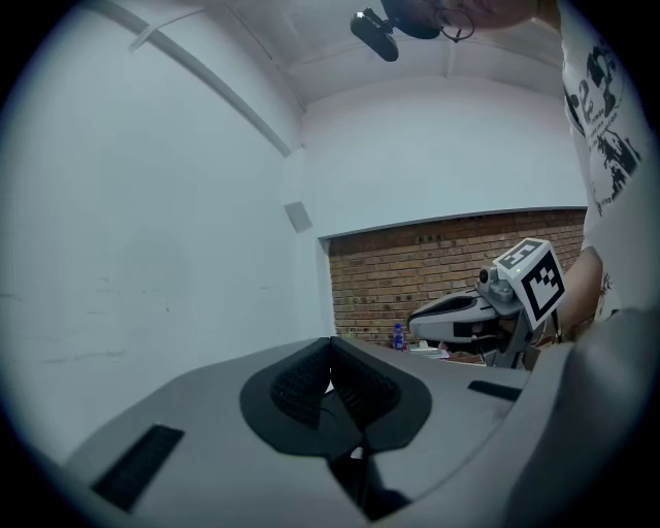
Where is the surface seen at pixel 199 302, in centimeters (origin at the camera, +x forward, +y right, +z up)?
(54.2, -56.4, -17.2)

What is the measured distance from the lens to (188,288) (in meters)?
0.51

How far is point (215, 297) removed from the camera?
24.27 inches

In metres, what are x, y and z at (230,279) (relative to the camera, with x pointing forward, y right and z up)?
(0.710, -0.511, -0.088)

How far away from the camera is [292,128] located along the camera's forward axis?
1.44 metres

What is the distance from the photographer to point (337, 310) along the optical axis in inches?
56.42

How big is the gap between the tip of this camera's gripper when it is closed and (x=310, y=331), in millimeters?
1221

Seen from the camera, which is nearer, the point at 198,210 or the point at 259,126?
the point at 198,210

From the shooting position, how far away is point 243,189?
852mm

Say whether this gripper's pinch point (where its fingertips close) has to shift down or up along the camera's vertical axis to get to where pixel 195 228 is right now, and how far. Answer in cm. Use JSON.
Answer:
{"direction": "up", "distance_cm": 20.8}

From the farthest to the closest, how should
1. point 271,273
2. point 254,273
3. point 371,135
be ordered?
point 371,135
point 271,273
point 254,273

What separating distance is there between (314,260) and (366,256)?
0.48 metres

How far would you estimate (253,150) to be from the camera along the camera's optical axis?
3.072 ft

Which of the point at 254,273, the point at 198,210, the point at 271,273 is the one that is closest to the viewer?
the point at 198,210

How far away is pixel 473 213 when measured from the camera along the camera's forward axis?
39.53 inches

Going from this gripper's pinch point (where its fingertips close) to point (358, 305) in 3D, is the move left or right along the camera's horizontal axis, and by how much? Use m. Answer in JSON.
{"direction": "right", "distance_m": 0.238}

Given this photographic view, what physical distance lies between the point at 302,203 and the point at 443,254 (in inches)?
51.65

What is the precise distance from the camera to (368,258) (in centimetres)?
140.0

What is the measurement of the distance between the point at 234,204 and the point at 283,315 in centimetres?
78.3

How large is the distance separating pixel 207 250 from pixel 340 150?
1.58 metres

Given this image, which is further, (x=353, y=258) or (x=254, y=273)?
(x=353, y=258)

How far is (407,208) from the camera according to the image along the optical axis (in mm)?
1181

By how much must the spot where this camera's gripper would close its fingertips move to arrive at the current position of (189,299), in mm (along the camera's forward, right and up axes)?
(391, -590, -98)

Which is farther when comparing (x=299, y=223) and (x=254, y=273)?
(x=299, y=223)

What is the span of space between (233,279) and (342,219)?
99.6 cm

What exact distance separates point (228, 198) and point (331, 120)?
175.9cm

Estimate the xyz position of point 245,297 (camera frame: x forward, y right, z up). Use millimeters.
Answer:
(782, -467, -191)
